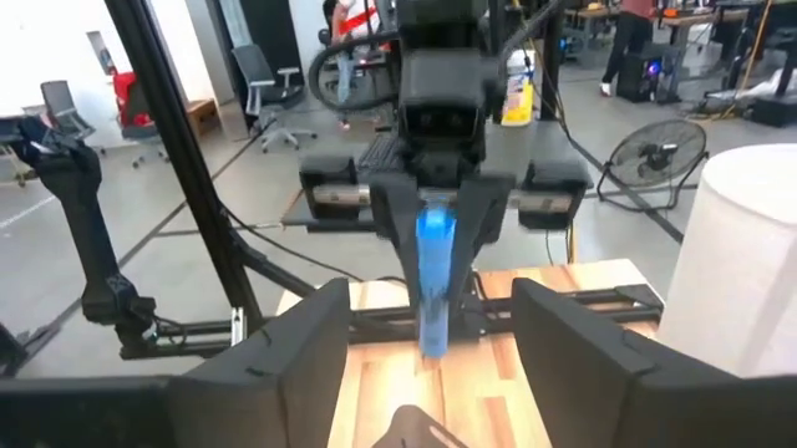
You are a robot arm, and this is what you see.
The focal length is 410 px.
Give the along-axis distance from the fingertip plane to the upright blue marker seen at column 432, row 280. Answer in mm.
86mm
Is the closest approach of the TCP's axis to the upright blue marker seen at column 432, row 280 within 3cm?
nope
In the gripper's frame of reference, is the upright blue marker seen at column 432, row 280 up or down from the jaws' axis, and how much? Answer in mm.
down: 42mm
